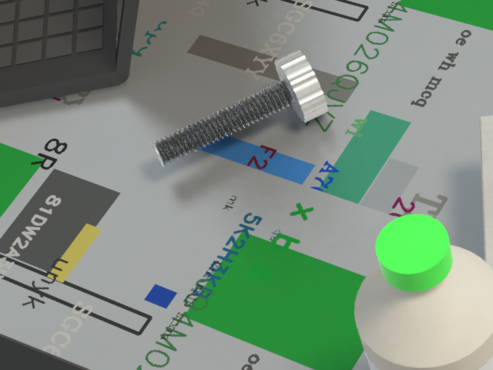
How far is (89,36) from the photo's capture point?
98.0cm

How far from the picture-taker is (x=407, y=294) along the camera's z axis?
67.2cm

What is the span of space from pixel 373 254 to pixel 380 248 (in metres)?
0.180

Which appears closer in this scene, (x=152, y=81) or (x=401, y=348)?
(x=401, y=348)

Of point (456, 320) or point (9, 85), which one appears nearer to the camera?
point (456, 320)

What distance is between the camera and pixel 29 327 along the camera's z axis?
87.1cm

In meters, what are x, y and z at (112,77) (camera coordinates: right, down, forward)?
(-0.078, -0.063, 0.959)

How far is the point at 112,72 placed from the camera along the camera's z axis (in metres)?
0.958

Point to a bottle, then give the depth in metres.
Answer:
(425, 301), 0.671 metres

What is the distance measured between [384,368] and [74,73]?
0.344m

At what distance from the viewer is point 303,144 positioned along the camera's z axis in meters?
0.905

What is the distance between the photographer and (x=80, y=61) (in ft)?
3.183

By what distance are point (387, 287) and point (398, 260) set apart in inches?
0.81

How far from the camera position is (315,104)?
0.894 m

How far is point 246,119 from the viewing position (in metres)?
0.898

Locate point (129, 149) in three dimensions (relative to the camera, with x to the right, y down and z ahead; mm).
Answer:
(-67, -20, 934)

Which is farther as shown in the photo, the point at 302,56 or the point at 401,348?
the point at 302,56

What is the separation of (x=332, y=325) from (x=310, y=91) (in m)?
0.137
